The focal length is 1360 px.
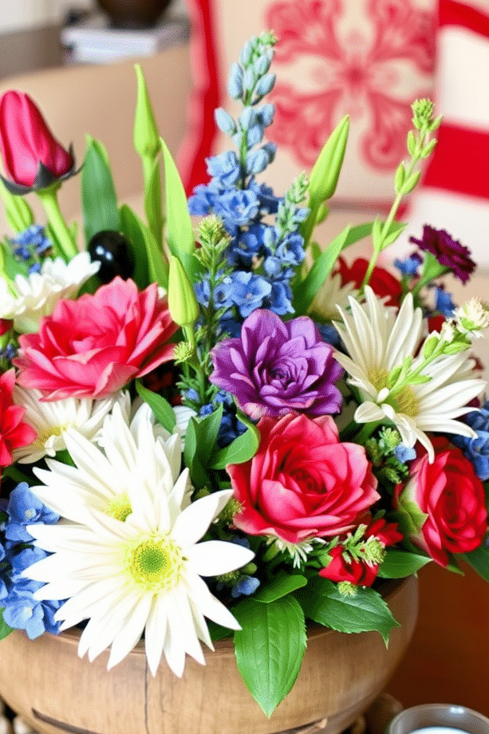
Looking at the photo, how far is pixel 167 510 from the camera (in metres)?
0.72

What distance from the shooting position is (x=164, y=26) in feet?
9.58

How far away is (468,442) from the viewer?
84 cm

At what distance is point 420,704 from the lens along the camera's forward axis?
1023 millimetres

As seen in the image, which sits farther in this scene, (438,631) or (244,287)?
(438,631)

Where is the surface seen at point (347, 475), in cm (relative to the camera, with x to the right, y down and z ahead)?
(5, 6, 73)

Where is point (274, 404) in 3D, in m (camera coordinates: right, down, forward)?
(0.02, 0.02, 0.73)

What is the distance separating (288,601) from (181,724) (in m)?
0.10

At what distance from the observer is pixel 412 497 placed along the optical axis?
80cm

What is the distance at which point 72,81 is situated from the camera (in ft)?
7.52

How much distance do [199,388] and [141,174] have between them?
5.55 ft

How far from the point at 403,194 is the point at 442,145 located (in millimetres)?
1359

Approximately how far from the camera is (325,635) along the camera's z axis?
803 mm

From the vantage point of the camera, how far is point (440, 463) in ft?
2.55

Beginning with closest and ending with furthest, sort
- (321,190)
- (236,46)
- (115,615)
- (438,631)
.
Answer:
1. (115,615)
2. (321,190)
3. (438,631)
4. (236,46)

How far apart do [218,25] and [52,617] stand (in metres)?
1.74

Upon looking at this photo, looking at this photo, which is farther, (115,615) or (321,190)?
(321,190)

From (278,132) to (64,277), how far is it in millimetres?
1416

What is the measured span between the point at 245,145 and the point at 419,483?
8.6 inches

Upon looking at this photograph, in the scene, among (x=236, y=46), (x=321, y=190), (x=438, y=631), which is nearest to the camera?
(x=321, y=190)

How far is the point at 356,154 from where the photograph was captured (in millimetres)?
2267

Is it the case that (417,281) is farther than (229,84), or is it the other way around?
(417,281)

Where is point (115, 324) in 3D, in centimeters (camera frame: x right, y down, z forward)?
(-8, -3, 79)
